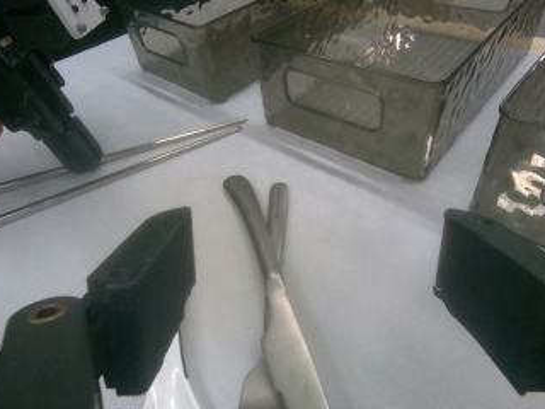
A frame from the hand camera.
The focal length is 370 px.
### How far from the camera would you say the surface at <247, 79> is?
382 mm

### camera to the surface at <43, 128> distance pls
273 mm

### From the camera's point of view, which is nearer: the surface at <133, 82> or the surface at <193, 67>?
The surface at <193, 67>

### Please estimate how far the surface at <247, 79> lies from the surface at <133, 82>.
141 mm

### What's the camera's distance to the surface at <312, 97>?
281 mm

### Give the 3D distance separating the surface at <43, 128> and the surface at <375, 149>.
242 mm

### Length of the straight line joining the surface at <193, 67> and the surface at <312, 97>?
141 mm

